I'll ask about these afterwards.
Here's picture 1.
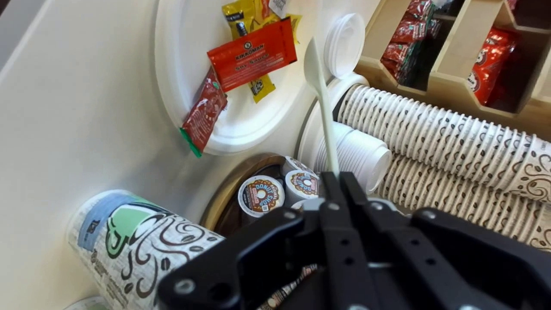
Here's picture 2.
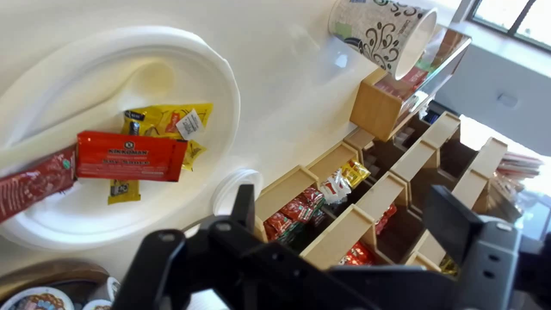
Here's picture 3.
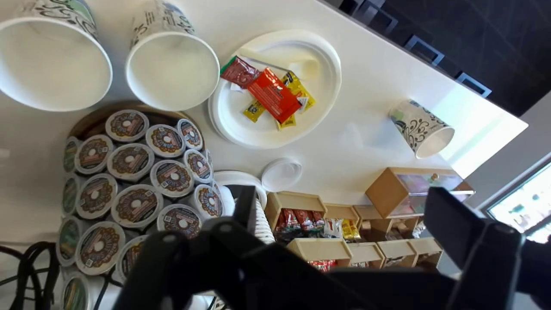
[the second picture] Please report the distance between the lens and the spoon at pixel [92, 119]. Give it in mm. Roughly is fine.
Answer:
Somewhere near 242 mm.
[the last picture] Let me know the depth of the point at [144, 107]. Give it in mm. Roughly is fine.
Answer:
Its depth is about 431 mm.
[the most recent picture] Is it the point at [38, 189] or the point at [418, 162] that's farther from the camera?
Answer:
I'd go with the point at [418, 162].
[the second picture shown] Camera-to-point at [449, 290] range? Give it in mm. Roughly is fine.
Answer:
Close to 79 mm.
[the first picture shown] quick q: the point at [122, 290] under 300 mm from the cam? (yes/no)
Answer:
yes
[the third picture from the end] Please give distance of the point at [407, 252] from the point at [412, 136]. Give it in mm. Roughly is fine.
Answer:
I'd say 405 mm.
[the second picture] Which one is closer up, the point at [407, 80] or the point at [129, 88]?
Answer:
The point at [129, 88] is closer to the camera.
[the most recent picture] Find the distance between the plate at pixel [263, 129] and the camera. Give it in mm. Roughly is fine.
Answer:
About 561 mm from the camera.
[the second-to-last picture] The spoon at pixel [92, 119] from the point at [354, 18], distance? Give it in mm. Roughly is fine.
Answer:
That's roughly 315 mm.
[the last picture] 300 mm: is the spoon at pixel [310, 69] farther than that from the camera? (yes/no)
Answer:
yes
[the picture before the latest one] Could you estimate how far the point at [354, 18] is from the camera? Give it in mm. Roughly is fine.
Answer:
392 mm.
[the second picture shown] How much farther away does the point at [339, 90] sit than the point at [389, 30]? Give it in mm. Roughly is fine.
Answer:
By about 208 mm.
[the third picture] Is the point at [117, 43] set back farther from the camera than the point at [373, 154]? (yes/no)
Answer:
no
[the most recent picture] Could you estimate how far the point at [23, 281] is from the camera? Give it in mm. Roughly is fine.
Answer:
Close to 516 mm.
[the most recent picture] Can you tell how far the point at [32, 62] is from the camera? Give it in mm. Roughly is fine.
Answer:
Somewhere near 307 mm.
